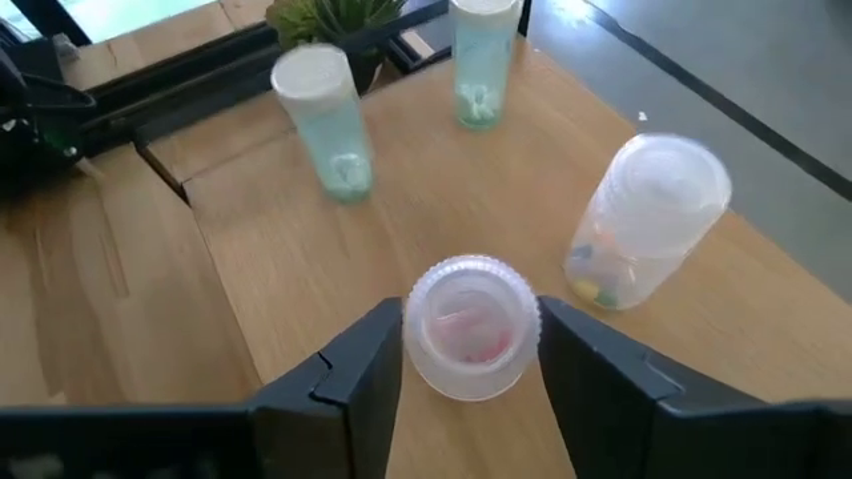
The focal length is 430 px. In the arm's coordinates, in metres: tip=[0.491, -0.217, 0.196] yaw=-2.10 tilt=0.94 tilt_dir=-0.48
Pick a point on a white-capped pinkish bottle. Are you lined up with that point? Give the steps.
White-capped pinkish bottle: at (469, 326)
Spot straight below the gripper: (477, 313)
Gap right in the picture ≈ -0.001 m
Gap up in the picture ≈ -0.008 m
Picture right, in the arm's axes = (cos(yaw), sin(yaw)) = (cos(-2.10), sin(-2.10)) = (-0.505, -0.863)
Picture up, in the arm's axes = (-sin(yaw), cos(yaw)) = (0.863, -0.505)
Move = gap right × picture right + gap up × picture up = -0.001 × (-0.505, -0.863) + (-0.008) × (0.863, -0.505) = (-0.006, 0.005) m
Goal = tip + move = (0.491, -0.217) + (-0.006, 0.005) = (0.485, -0.212) m
Length of the move = √((-0.006)² + 0.005²) = 0.008 m
Lined up (within 0.02 m)? 0.008 < 0.02, so yes
